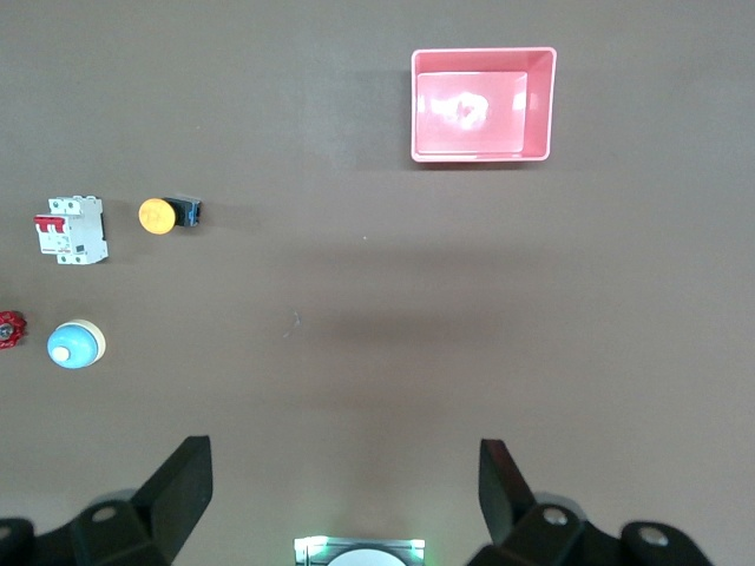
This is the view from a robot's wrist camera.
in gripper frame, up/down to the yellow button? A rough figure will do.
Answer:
up: 0.10m
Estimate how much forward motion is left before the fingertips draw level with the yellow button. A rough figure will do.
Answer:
approximately 0.35m
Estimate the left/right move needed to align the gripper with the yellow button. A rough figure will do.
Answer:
left: 0.23m
